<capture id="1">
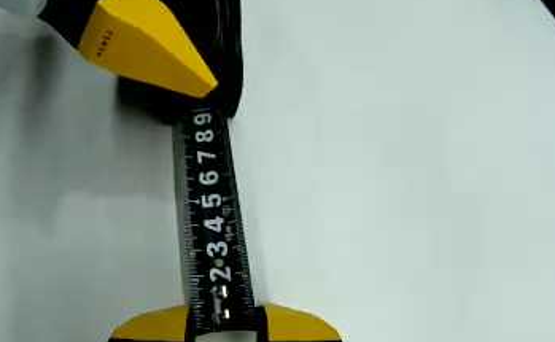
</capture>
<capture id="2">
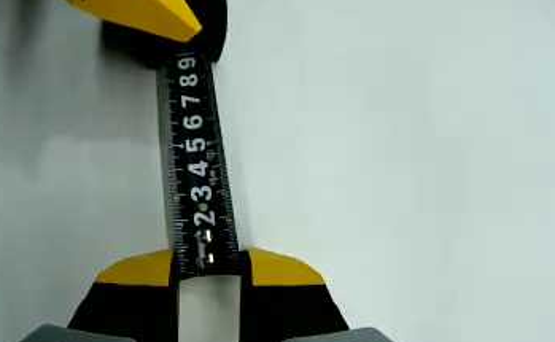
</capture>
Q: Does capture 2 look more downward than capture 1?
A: yes
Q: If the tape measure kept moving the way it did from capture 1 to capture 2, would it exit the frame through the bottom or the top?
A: the top
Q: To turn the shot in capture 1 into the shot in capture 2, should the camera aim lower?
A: yes
